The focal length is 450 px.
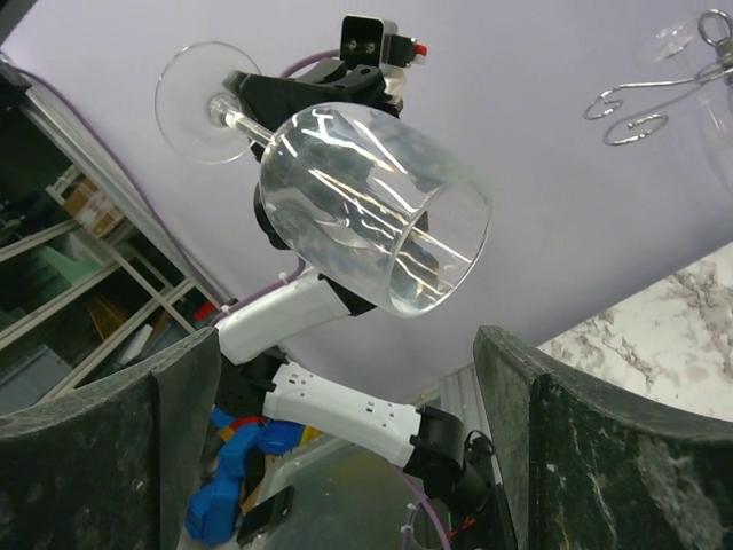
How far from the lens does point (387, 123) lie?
16.2 centimetres

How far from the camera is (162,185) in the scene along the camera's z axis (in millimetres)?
762

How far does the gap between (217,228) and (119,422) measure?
0.740 metres

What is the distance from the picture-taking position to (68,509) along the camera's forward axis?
2.76 inches

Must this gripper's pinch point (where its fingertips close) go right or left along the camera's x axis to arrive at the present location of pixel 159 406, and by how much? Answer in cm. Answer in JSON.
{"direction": "left", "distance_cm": 4.0}

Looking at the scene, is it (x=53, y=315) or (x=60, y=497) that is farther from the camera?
(x=53, y=315)

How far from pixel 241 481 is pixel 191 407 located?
91.64 inches

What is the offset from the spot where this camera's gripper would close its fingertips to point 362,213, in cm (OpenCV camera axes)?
(0.5, -3.9, -0.3)

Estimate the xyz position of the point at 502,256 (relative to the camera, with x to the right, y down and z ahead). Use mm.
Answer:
(227, -36, 765)

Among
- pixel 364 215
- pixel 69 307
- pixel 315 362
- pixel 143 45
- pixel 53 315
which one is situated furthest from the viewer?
pixel 69 307

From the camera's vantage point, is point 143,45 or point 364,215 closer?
point 364,215

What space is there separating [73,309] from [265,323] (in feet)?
7.441

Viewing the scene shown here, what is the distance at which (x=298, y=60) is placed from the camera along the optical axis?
2.161ft

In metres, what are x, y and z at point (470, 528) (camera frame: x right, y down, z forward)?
(0.131, 0.325, 0.579)

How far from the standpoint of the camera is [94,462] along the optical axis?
7.7cm

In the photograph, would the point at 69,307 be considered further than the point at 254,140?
Yes

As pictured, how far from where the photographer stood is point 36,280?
2151mm

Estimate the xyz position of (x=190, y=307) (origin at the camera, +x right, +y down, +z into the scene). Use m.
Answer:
(-1.009, 0.173, 2.549)

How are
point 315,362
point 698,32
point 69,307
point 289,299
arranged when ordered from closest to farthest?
point 289,299 < point 698,32 < point 315,362 < point 69,307

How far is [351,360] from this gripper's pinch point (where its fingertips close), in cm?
76.2

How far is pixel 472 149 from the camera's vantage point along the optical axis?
69.6cm

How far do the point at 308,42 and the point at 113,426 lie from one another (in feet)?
2.215

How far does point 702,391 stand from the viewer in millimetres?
521

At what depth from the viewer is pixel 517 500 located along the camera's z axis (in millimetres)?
109

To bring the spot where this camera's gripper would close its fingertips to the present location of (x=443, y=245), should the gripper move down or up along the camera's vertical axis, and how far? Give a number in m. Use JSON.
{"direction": "up", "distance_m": 0.029}

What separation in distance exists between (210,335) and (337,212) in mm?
57
